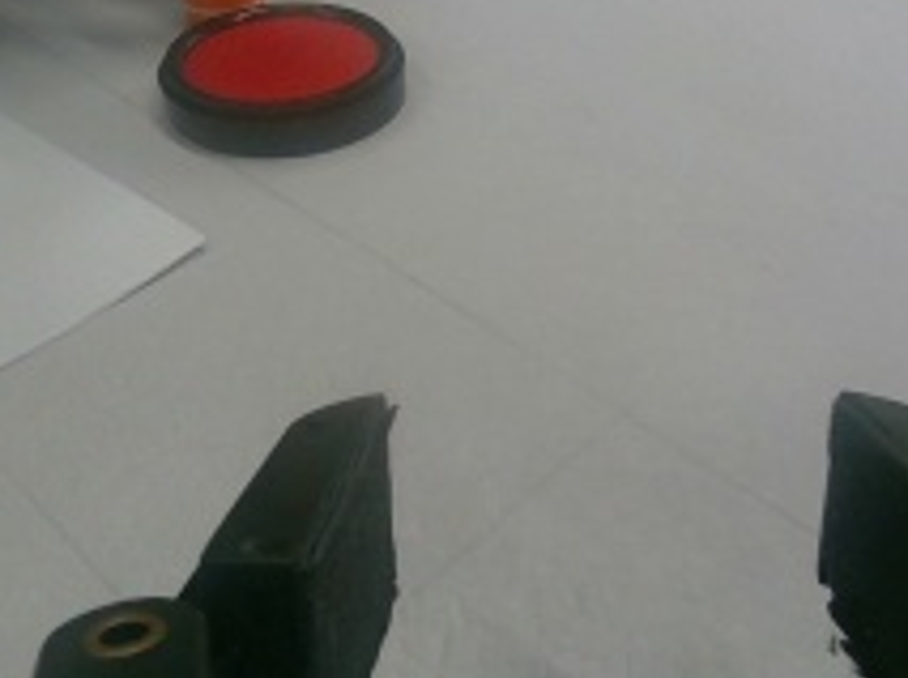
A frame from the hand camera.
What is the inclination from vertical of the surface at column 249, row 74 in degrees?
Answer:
89 deg
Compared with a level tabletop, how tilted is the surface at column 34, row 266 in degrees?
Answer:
0 deg
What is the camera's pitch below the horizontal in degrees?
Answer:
42 deg
